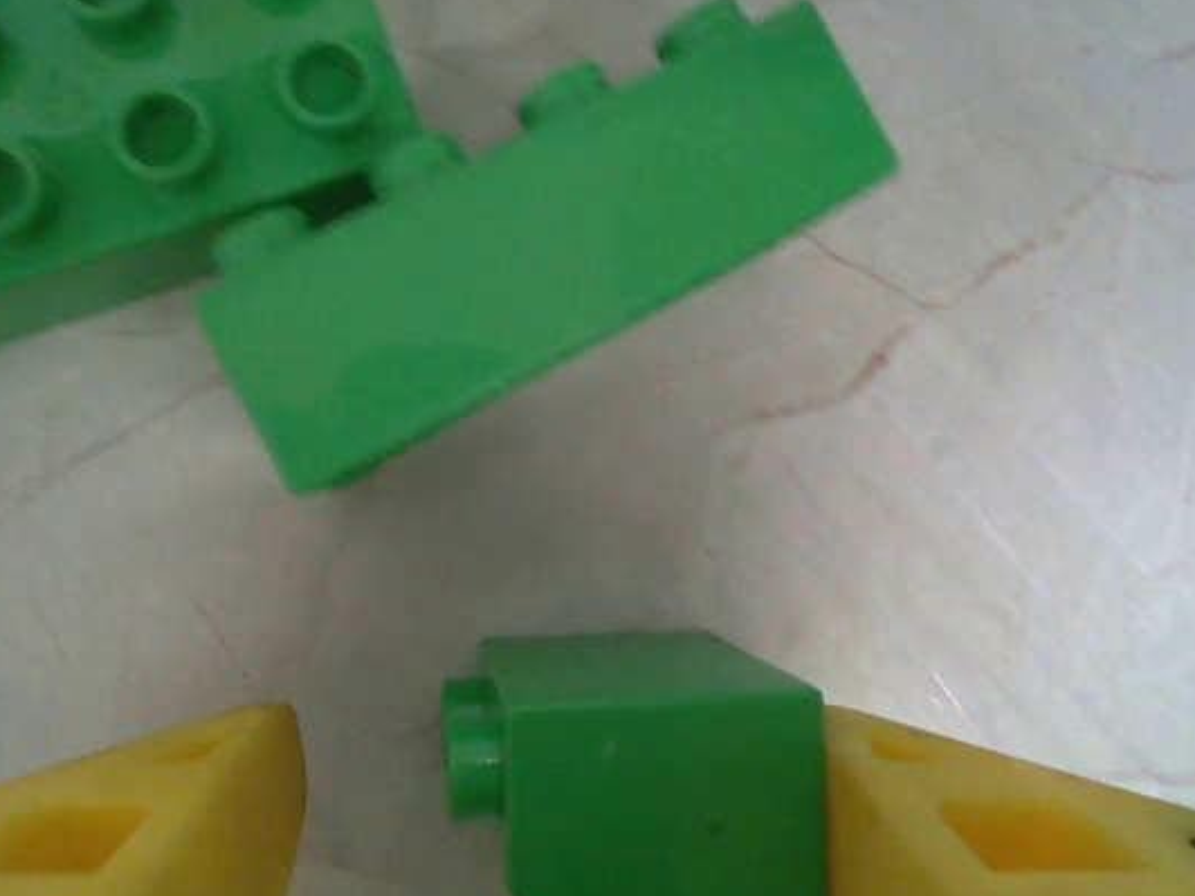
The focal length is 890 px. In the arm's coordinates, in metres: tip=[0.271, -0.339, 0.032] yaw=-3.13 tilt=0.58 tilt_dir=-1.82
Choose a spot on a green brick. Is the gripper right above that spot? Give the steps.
Green brick: pixel (57, 108)
Going straight down, the gripper lands at: (542, 754)
Error right in the picture ≈ -0.048 m
Error up in the picture ≈ 0.064 m
Picture right, in the arm's axes = (cos(yaw), sin(yaw)) = (cos(-3.13), sin(-3.13)) = (-1.000, -0.012)
Picture up, in the arm's axes = (-sin(yaw), cos(yaw)) = (0.012, -1.000)
Move = error right · picture right + error up · picture up = -0.048 · (-1.000, -0.012) + 0.064 · (0.012, -1.000) = (0.049, -0.063) m
Target = tip + move = (0.271, -0.339) + (0.049, -0.063) = (0.320, -0.402) m
Length of the move = √(0.049² + (-0.063)²) = 0.080 m
Lined up (within 0.02 m)? 0.080 ≥ 0.02, so no
